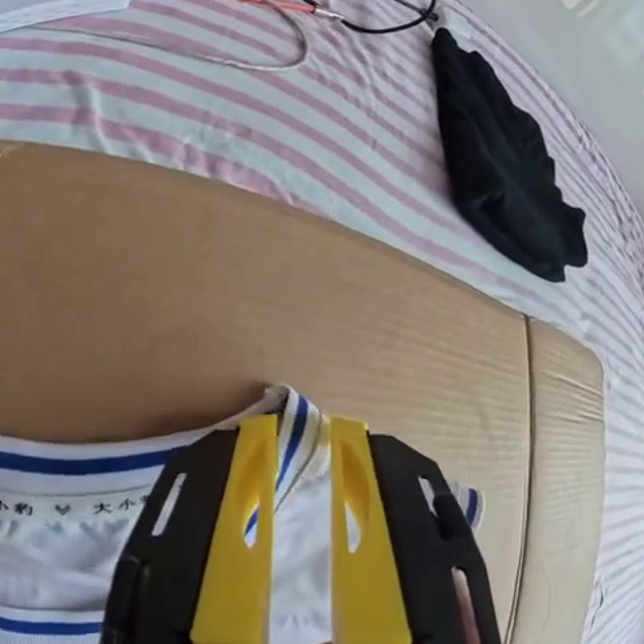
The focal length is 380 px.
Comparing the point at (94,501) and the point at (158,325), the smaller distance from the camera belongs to the point at (94,501).
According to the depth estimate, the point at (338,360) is 27 cm from the camera.
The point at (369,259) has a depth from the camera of 32 cm.
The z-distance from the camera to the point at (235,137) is 29 cm.
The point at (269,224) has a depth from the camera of 27 cm.
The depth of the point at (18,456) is 14 cm.
